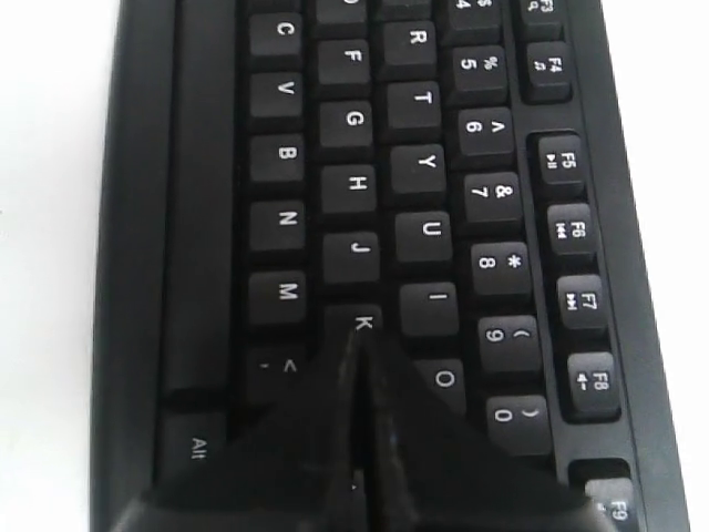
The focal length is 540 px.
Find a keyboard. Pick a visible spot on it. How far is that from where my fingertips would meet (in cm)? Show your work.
Where the fingertips would meet: pixel (360, 397), depth ≈ 12.0 cm
Keyboard: pixel (402, 166), depth ≈ 14.7 cm
Ahead = object depth - fingertip depth = 14.7 - 12.0 = 2.7 cm
Right of the fingertips ≈ 1.2 cm
Down from the fingertips ≈ -5.5 cm
Distance = √(ahead² + right² + down²) = √(2.7² + 1.2² + (-5.5)²) = 6.2 cm
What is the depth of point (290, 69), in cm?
15.6
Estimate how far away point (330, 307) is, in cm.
13.8
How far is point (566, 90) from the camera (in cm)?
15.4
